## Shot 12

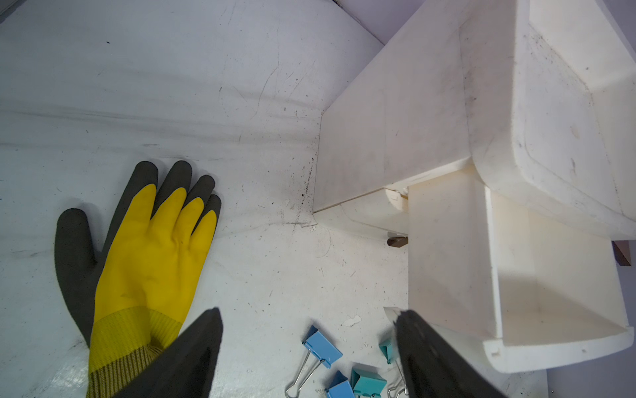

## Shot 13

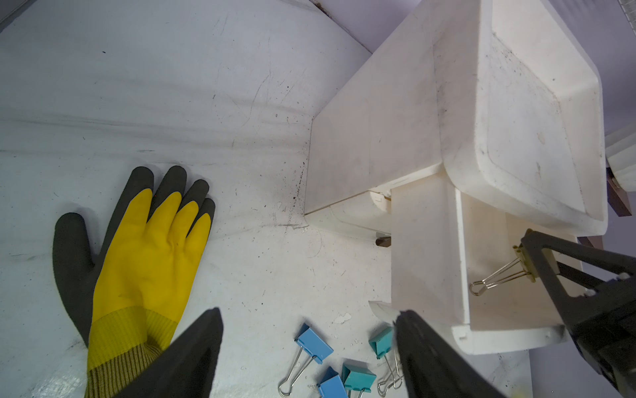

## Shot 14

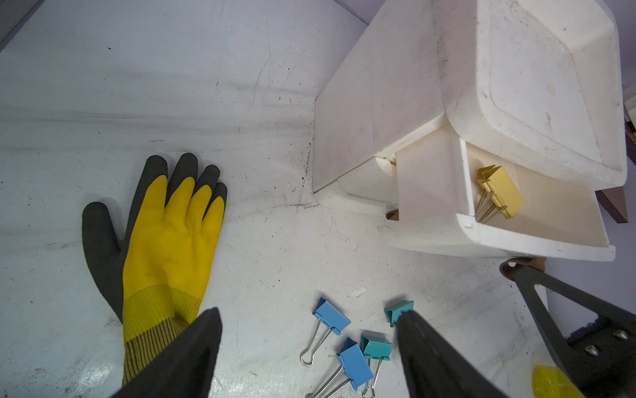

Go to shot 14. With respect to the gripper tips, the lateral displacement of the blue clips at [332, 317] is 0.027 m to the right.
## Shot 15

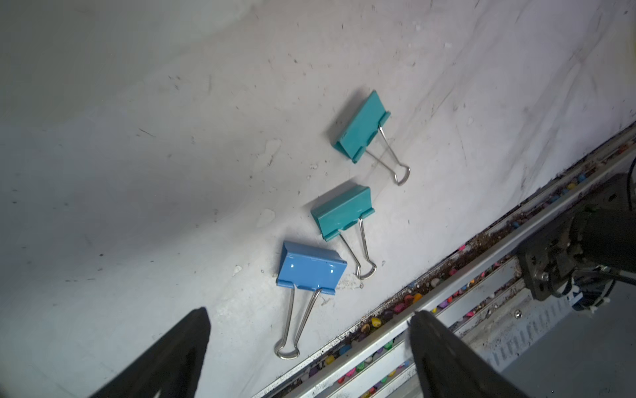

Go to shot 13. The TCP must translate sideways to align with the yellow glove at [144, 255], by 0.176 m to the left.
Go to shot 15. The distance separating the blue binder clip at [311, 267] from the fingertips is 0.081 m.
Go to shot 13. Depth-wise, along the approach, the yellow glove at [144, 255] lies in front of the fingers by 0.119 m.
